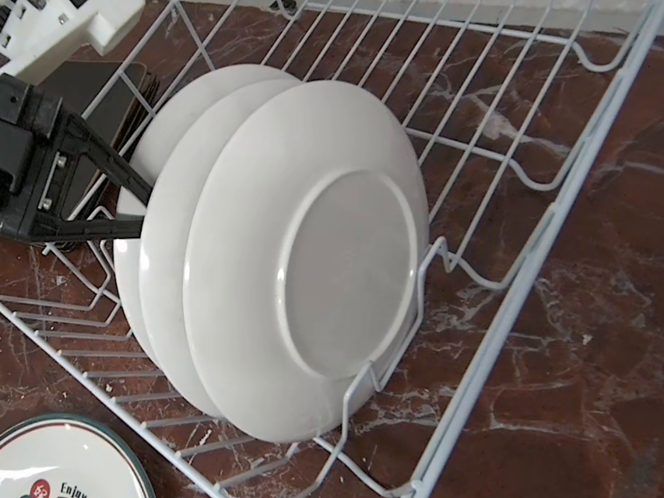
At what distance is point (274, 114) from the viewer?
27.1 centimetres

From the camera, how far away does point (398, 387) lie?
0.386 m

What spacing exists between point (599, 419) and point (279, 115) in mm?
251

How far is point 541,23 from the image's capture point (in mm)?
511

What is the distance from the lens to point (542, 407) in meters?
0.375

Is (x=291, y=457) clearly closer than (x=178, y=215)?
No

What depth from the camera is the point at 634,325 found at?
15.47 inches

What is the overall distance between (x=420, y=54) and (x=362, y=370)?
0.309 meters

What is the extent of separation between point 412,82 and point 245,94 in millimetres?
255

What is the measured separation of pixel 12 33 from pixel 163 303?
0.500ft

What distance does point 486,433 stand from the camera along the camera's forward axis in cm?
37.0

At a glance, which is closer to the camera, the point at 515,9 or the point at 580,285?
the point at 580,285

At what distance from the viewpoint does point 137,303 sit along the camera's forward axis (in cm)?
27.0

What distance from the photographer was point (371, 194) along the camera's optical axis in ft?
1.006

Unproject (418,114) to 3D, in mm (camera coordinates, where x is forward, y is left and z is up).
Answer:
(489, -65, 107)

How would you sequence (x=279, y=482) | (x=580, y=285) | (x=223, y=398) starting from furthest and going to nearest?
(x=580, y=285), (x=279, y=482), (x=223, y=398)

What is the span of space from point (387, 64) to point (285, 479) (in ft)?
1.153

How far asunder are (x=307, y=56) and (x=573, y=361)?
1.100 feet

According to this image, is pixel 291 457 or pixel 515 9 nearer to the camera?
pixel 291 457

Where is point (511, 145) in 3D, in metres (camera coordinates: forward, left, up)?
(0.459, -0.125, 0.074)

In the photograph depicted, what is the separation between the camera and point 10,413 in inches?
15.81

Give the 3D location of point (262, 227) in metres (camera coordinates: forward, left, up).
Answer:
(0.260, 0.035, 0.010)

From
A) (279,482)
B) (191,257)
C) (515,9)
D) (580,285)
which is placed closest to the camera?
(191,257)
